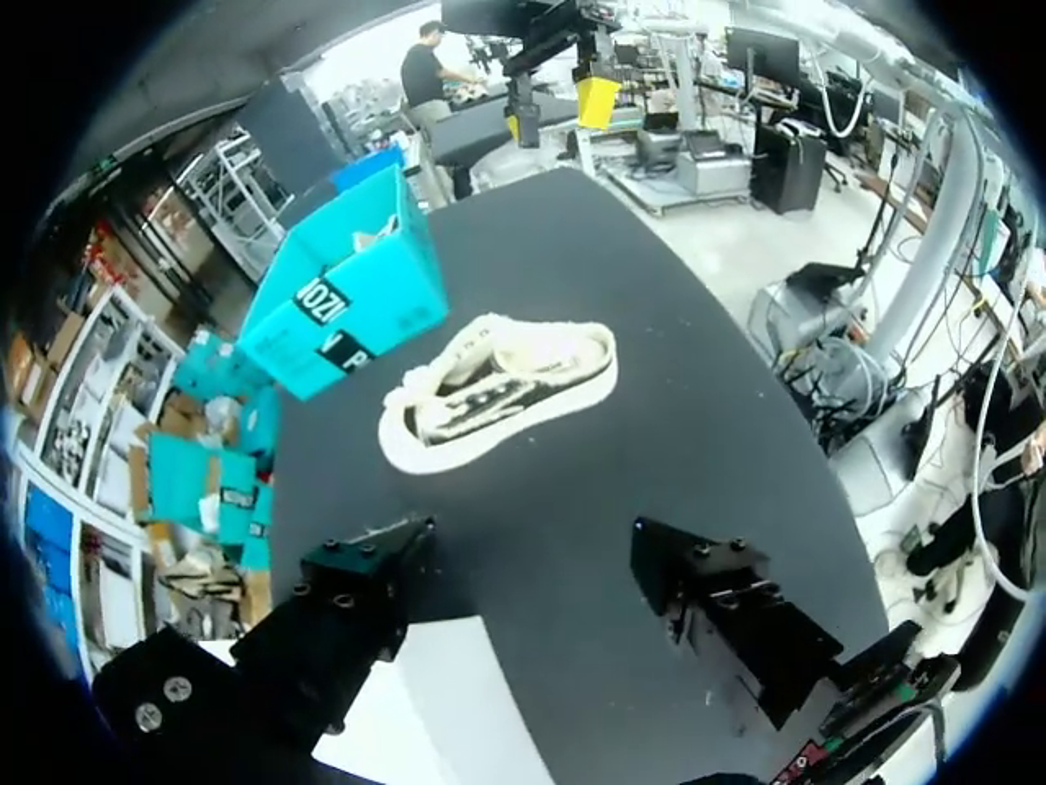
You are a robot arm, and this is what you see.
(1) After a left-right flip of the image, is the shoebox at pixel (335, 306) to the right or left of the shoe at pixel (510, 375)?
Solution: right
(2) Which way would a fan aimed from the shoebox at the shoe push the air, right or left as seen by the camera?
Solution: right
